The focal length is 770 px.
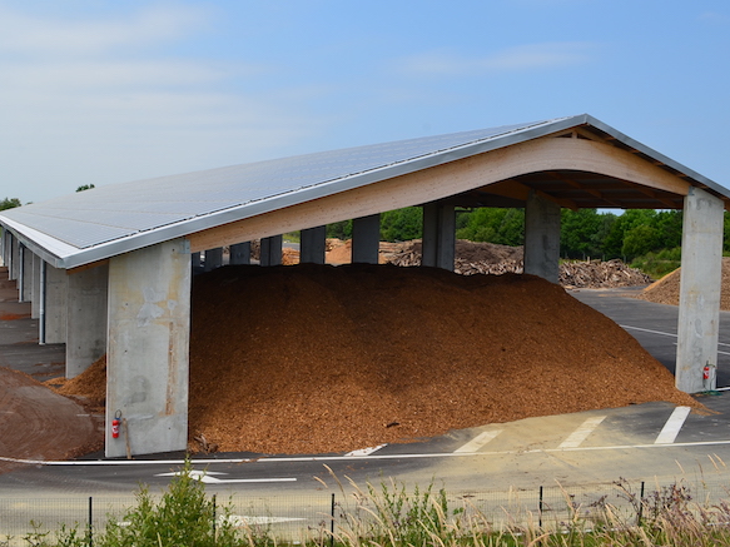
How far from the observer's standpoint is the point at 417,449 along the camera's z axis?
46.6 feet

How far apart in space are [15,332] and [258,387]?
16.1m

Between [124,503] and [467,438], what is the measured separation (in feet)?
21.9

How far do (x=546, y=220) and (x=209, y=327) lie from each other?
533 inches

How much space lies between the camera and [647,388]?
62.2ft

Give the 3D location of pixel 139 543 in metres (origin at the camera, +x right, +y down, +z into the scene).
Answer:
(-2.03, 2.44, 6.97)

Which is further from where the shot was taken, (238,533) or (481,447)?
(481,447)

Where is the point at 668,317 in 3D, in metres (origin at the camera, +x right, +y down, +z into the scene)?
(14.84, 2.15, 37.37)

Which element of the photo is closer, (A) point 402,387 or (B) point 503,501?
(B) point 503,501

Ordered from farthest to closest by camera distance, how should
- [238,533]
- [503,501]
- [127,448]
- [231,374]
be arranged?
1. [231,374]
2. [127,448]
3. [503,501]
4. [238,533]

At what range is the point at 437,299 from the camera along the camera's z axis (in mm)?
19846

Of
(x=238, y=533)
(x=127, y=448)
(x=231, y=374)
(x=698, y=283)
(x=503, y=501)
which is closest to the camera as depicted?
(x=238, y=533)

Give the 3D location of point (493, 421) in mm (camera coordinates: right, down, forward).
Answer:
(2713, 3107, 16112)

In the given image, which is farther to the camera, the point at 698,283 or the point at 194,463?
the point at 698,283

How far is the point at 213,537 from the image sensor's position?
7766 millimetres

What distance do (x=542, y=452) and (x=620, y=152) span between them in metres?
8.43

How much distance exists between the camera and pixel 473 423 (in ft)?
52.1

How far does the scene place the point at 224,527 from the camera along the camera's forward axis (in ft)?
25.1

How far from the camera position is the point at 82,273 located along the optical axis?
67.7ft

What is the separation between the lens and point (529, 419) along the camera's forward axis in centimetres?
1641

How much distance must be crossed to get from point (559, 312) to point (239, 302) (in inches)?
341

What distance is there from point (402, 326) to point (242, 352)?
13.3 ft

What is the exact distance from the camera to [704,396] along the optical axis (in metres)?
19.7
